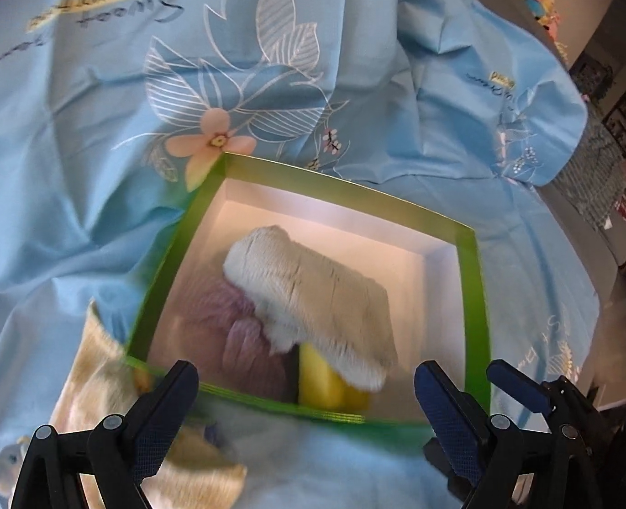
- Which sits in front relative to the camera, pixel (x=546, y=220) or pixel (x=397, y=368)?
= pixel (x=397, y=368)
- which is deeper pixel (x=379, y=361) or pixel (x=281, y=45)
= pixel (x=281, y=45)
- From this vantage point, how far off is pixel (x=289, y=177), in cm?
= 26.3
- What's the range from the camera to pixel (x=128, y=266), in cm?
= 23.0
- So how far away from us is pixel (x=423, y=495) in this picture, in cm?
= 17.7
- Could you tell me how far apart pixel (x=546, y=220) and pixel (x=423, y=495) really are, in cm?
= 67.4
- what's the real distance pixel (x=281, y=45) to pixel (x=379, y=361)
(Unit: cm)
= 24.3
- Any idea how far pixel (x=289, y=177) is from pixel (x=128, y=266), in cm?
= 18.0
